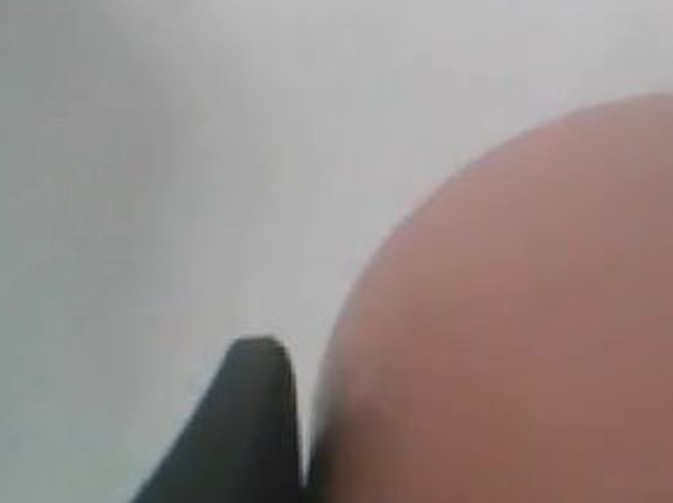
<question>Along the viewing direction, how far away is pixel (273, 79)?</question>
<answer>17.9 cm</answer>
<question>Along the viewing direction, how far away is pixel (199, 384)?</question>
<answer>18.6 cm</answer>
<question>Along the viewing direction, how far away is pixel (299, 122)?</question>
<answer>17.9 cm</answer>
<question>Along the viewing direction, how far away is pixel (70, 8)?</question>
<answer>18.1 cm</answer>
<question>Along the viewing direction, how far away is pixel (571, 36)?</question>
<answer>17.3 cm</answer>
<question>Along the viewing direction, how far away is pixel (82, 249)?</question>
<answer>18.6 cm</answer>
